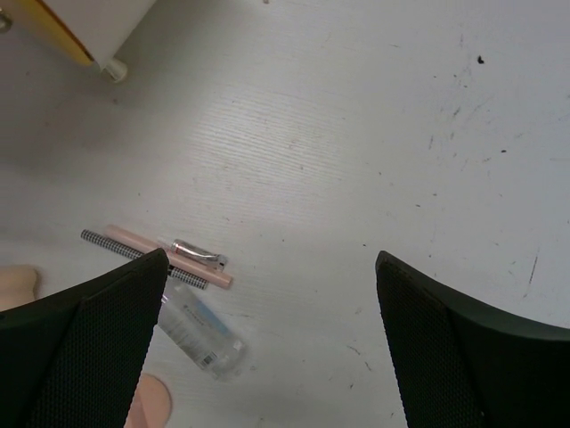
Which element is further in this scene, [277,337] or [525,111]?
[525,111]

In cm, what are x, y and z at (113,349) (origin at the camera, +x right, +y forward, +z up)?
(-5.1, 10.3, -3.9)

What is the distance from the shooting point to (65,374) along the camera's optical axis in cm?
8.1

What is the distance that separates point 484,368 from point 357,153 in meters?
0.31

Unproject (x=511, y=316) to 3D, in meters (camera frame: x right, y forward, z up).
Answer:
(0.053, 0.081, -0.023)

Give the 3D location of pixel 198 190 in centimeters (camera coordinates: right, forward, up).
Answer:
(-8.7, 34.8, 2.9)

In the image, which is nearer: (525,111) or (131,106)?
(131,106)

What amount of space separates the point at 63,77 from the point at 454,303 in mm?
404

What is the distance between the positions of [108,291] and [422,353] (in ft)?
0.30

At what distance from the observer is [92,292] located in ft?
0.31

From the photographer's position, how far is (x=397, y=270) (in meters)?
0.12

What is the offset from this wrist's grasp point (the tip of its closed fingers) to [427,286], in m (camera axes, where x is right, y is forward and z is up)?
(0.048, -0.047, -0.003)

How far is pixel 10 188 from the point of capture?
33.6cm

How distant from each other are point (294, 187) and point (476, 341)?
0.29 m

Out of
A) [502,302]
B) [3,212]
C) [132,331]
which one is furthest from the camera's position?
[502,302]

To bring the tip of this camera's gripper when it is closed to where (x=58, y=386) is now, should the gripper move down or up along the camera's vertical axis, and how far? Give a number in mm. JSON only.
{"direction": "down", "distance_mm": 21}

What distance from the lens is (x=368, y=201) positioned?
35.9 cm

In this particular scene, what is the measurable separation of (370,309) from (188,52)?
322 mm

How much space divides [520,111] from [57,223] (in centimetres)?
49.6

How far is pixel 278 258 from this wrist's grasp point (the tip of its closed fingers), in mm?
202

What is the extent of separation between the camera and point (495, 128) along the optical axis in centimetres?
37.2

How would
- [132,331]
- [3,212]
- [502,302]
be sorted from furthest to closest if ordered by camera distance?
1. [502,302]
2. [3,212]
3. [132,331]

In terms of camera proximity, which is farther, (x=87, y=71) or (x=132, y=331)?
(x=87, y=71)

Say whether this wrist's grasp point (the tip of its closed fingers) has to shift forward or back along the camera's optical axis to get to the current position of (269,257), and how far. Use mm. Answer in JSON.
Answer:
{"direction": "forward", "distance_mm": 200}

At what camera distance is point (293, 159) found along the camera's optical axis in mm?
356

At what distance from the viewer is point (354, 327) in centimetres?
35.1

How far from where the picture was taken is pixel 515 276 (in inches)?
14.35
